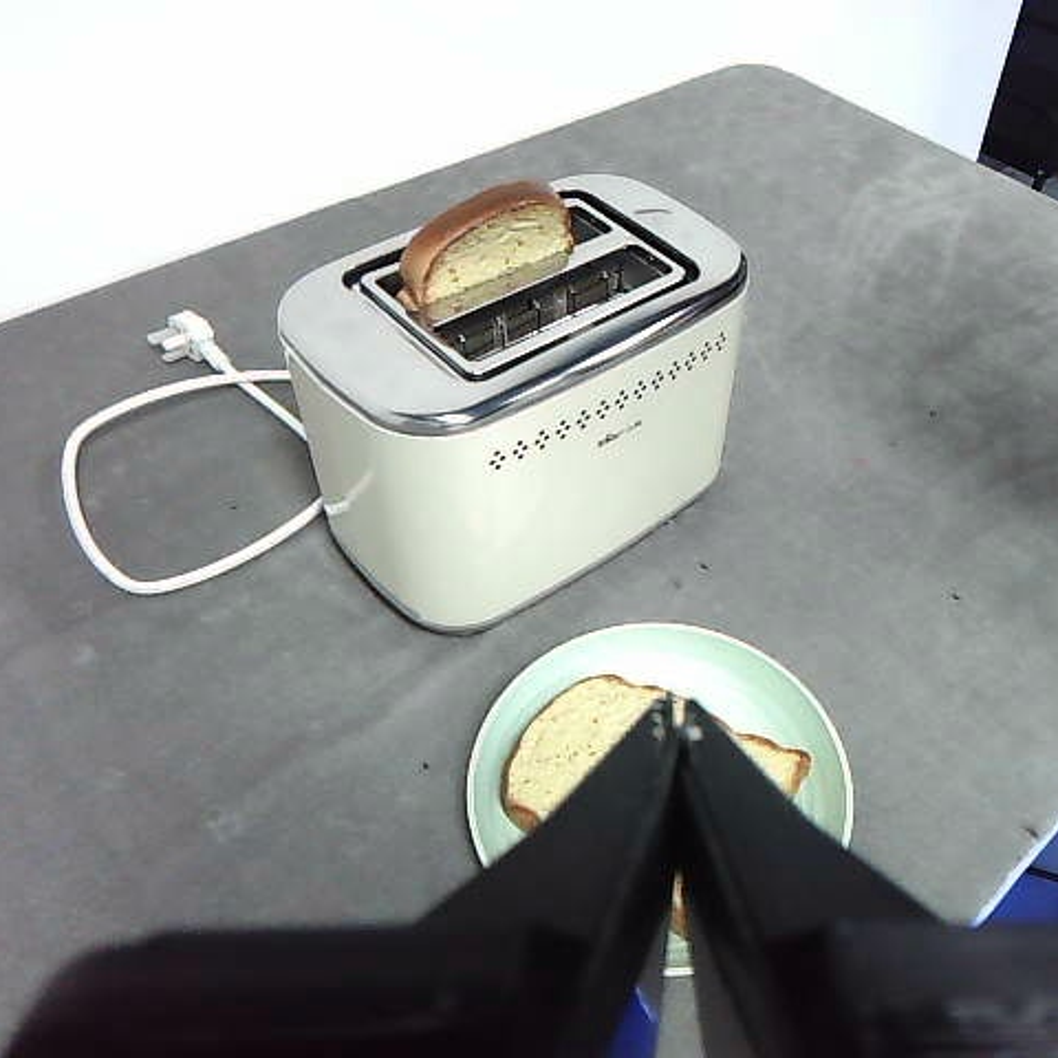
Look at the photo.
**With y growing downward, would a filter keeping objects whose y is greater than the y of the bread at [574, 739] keep the cream toaster at [516, 422]?**
No

**Once the picture is rotated 180 degrees, which would have the larger top-origin y pixel value, the cream toaster at [516, 422] or the bread at [574, 739]?**
The cream toaster

**On which side should I place a label so it stays clear of the pale green plate at [781, 706], left or right?**
Left

